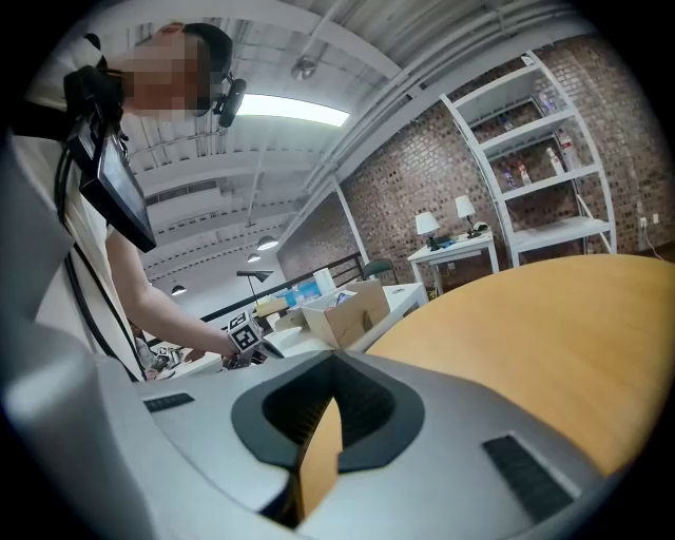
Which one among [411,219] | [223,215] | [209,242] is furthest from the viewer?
[209,242]

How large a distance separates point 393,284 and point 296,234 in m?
3.143

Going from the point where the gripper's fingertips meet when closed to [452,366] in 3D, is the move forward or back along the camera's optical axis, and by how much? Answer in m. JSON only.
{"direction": "forward", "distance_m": 0.140}

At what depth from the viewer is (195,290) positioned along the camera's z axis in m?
3.536

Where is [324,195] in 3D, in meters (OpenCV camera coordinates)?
(-0.265, -1.448, 3.048)

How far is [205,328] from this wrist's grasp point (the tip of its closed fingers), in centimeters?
38.5

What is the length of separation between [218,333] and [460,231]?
2.253 meters

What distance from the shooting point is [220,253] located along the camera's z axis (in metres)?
4.068

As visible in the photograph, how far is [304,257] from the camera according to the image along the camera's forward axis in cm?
465.3

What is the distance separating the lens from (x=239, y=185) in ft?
7.521

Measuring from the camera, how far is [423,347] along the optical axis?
34.5cm

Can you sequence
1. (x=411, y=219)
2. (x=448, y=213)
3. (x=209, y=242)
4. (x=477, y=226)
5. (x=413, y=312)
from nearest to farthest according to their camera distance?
(x=413, y=312)
(x=477, y=226)
(x=448, y=213)
(x=411, y=219)
(x=209, y=242)

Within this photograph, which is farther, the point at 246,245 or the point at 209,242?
the point at 246,245

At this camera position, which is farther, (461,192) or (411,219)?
(411,219)

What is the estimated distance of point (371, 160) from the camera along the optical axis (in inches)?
82.54

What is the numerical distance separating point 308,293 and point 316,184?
7.804ft

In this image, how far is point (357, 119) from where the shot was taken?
154.4 centimetres

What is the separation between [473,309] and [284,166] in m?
2.612

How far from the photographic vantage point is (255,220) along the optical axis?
138.56 inches

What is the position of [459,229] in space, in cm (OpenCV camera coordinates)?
(145.3, -45.1, 160.0)

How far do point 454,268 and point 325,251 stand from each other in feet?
8.893

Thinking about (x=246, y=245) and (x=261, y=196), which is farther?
(x=246, y=245)

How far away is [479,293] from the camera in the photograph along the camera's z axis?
0.426 meters

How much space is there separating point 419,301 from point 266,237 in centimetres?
309.9

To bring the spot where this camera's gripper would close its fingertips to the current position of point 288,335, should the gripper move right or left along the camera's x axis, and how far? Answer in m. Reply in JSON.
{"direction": "left", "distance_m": 0.233}

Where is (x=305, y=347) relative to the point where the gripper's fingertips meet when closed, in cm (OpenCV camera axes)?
(-11.3, 24.8, 44.5)

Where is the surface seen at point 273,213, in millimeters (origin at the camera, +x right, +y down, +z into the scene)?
(-1519, -1279, 3537)
